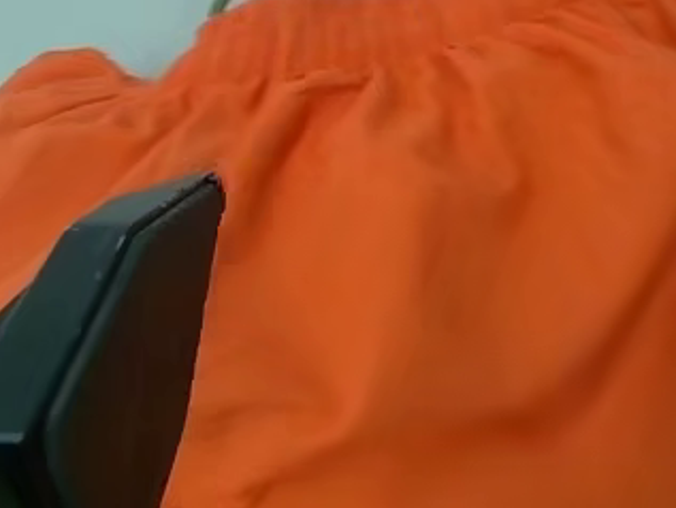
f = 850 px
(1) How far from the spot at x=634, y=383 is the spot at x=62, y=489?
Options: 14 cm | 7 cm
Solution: 14 cm
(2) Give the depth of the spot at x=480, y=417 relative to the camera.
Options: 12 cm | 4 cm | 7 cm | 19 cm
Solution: 19 cm
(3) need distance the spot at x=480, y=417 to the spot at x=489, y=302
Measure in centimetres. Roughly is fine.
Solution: 3 cm
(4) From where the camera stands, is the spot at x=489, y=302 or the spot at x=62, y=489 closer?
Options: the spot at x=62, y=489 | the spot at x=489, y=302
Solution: the spot at x=62, y=489
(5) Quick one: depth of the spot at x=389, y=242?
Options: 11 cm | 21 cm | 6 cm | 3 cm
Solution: 21 cm
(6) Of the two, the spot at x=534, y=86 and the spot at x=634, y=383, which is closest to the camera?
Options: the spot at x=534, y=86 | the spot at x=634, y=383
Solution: the spot at x=634, y=383
